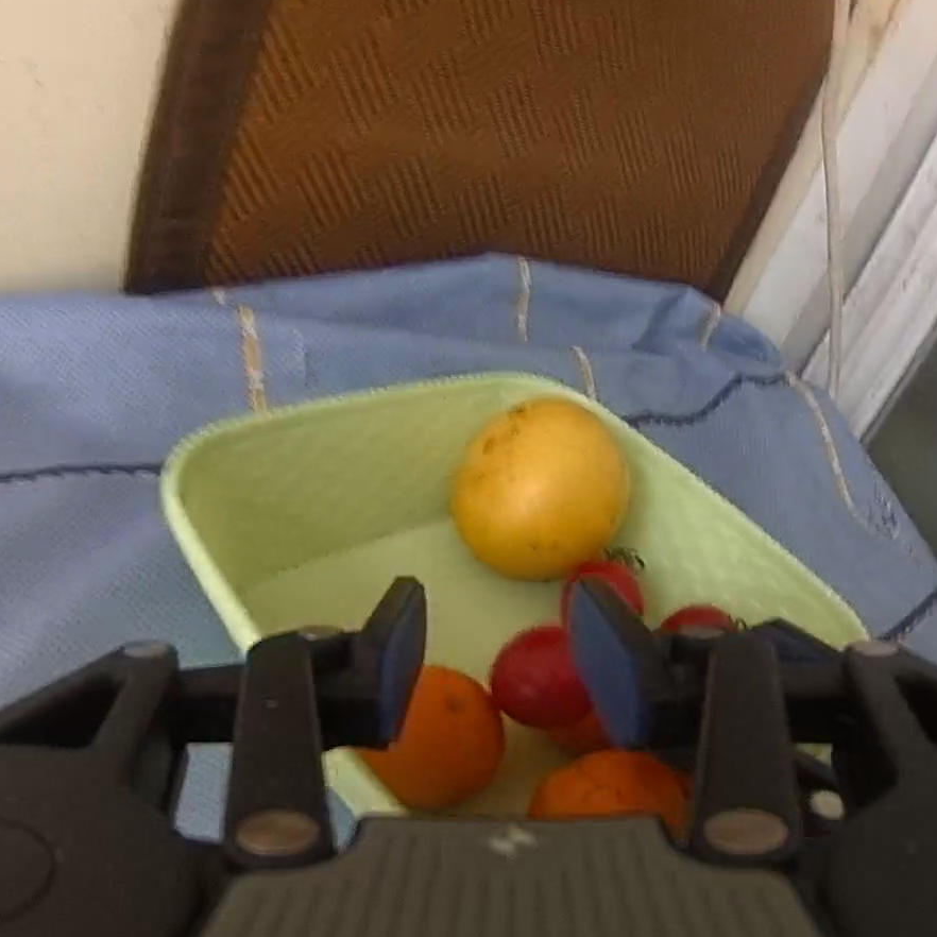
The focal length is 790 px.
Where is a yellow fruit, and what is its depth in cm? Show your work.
Pixel: (541, 484)
Endpoints: (462, 535), (616, 447)
Size in pixels = √((616 − 462)² + (535 − 447)²) = 177 px
Physical size ≈ 5.7 cm
Depth = focal length × physical size / size in pixels = 790 × 5.7 / 177 = 25.4 cm
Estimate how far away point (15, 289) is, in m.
0.290
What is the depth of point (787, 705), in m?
0.094
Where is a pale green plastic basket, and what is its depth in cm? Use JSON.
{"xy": [299, 513], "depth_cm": 23.9}
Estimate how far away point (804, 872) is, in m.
0.054
